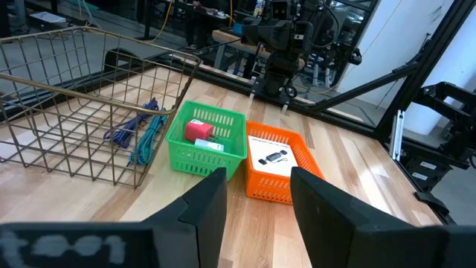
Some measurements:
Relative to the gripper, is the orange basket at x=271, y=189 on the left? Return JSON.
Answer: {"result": false}
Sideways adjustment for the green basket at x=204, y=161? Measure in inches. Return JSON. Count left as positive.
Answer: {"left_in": 2.4}
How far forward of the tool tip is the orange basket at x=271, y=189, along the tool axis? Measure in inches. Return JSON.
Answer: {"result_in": 8.0}
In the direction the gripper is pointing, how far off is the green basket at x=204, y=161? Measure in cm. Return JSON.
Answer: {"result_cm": 21.5}
